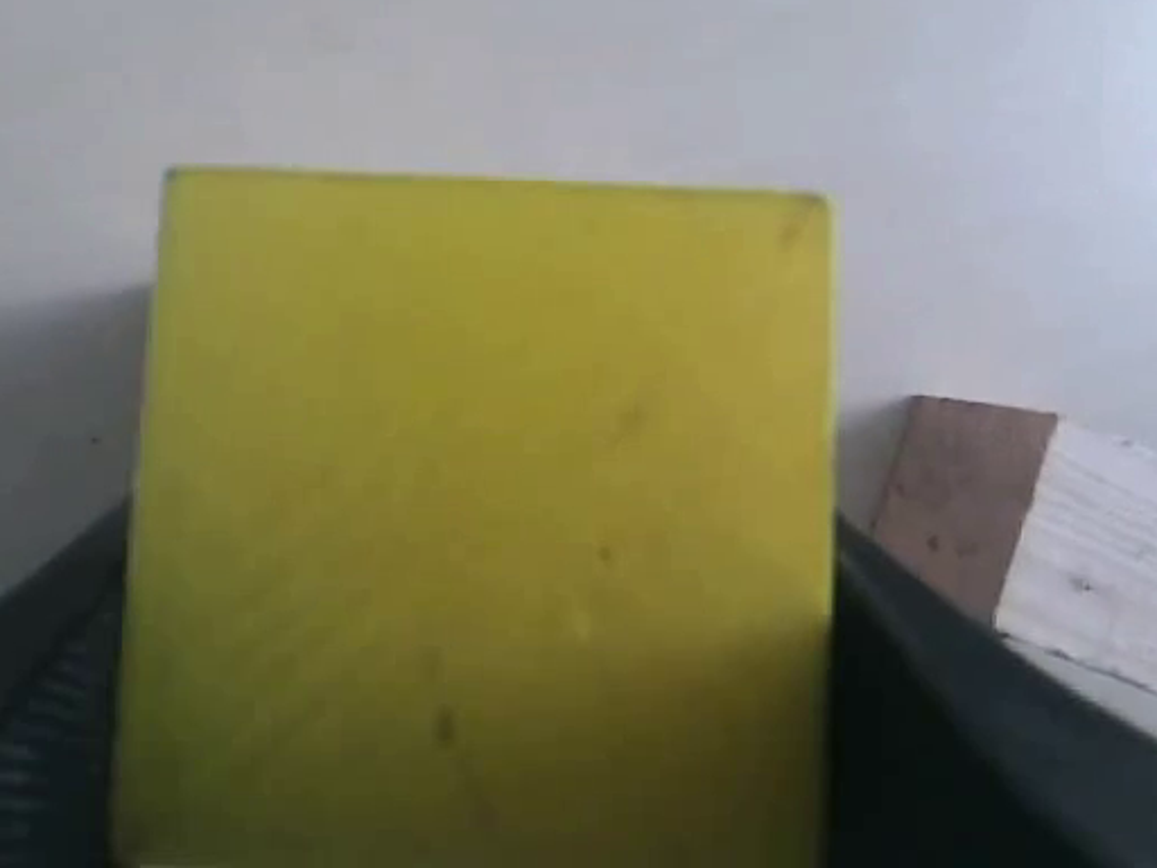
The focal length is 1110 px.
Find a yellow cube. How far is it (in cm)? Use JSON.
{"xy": [477, 521], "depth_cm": 8.3}
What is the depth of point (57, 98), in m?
0.241
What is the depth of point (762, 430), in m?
0.086
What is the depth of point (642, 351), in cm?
8.6
